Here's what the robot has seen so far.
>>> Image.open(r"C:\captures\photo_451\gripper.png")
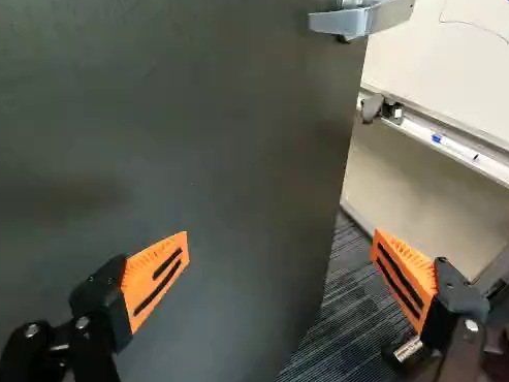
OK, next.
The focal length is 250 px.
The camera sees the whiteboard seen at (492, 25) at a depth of 17.7 inches.
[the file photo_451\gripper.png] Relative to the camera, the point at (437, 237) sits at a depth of 34.9 inches.
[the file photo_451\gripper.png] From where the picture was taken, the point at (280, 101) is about 11.2 inches away.
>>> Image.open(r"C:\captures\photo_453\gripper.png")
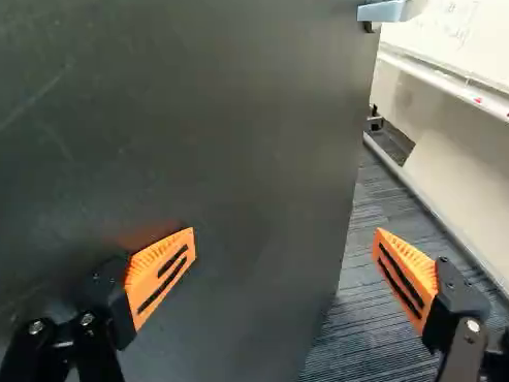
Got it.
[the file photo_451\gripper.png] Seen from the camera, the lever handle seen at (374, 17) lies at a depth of 8.8 inches.
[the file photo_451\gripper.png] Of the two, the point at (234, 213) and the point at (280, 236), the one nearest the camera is the point at (234, 213).
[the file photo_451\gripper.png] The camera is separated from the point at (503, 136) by 20.0 inches.
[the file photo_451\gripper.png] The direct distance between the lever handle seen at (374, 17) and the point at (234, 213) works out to 10.2 inches.
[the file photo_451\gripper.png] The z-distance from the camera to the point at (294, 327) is 30.1 inches.
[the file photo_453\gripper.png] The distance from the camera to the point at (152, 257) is 5.9 inches.
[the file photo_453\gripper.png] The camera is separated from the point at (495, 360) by 3.7 inches.
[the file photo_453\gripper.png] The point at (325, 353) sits 34.2 inches from the camera.
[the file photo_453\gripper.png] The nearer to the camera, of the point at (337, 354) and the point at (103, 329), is the point at (103, 329).
